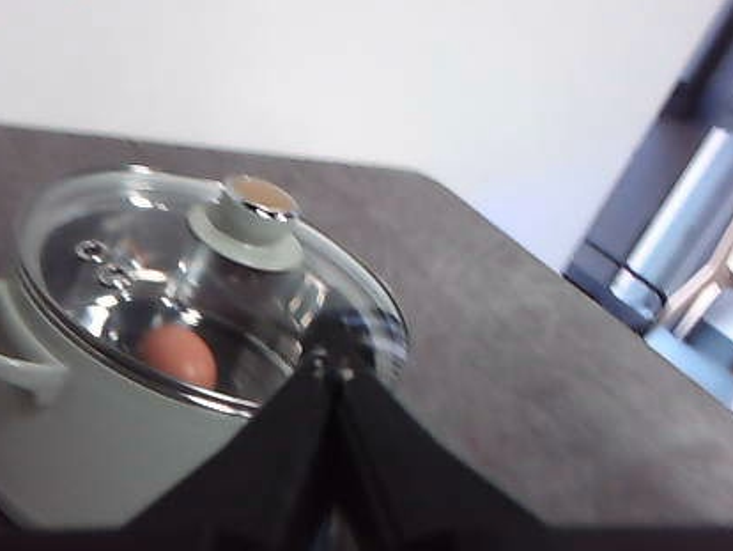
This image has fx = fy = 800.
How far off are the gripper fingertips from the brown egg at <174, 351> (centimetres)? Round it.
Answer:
36
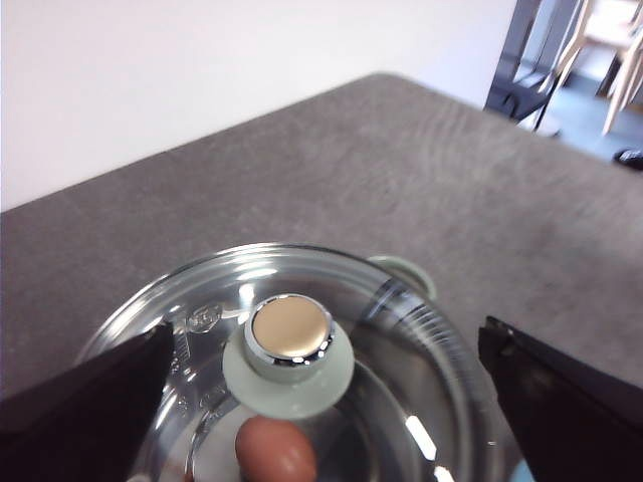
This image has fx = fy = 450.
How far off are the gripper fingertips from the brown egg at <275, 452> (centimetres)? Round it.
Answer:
19
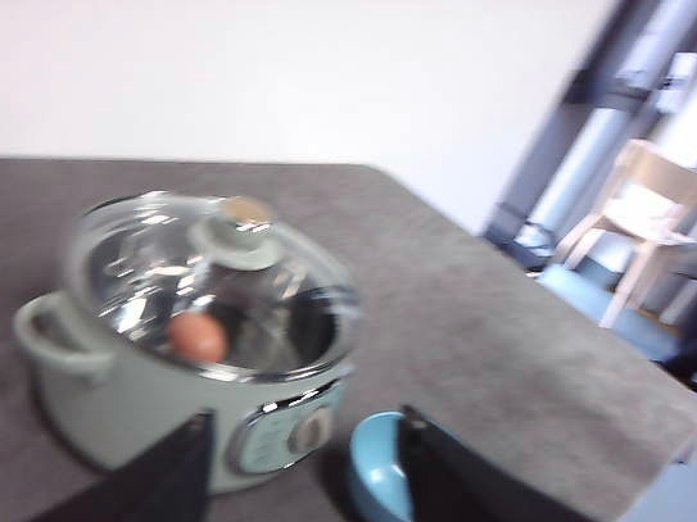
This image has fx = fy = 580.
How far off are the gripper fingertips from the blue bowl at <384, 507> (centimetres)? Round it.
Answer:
34
